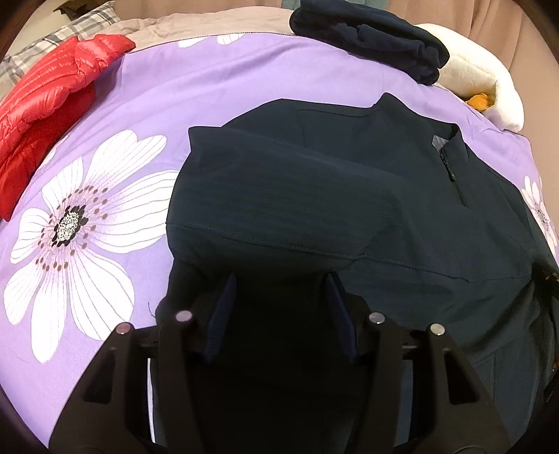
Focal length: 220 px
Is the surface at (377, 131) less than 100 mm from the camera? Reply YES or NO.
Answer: NO
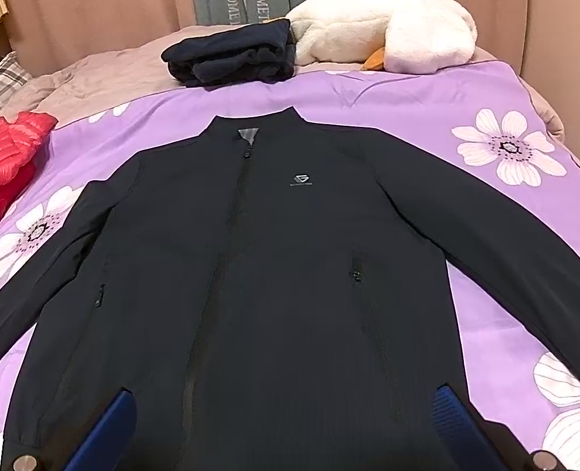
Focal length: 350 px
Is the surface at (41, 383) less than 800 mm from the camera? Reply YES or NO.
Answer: YES
